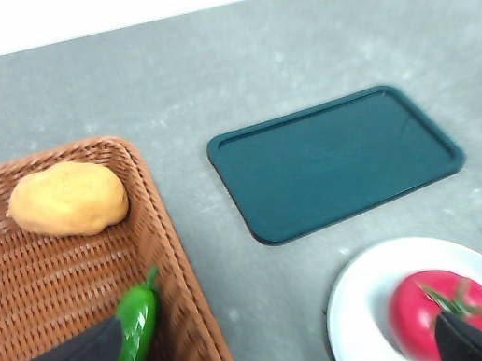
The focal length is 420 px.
Switching this landscape shot to portrait by rotating it 90 degrees to the right, is the green pepper at (x=137, y=308) below or above the tomato at (x=426, y=293)?
above
If the green pepper at (x=137, y=308) were shoved to the right across the picture, would it head toward the edge or the middle?
the middle
After spinning the image half a turn, is the wicker basket at (x=46, y=288) on the right-hand side?
yes
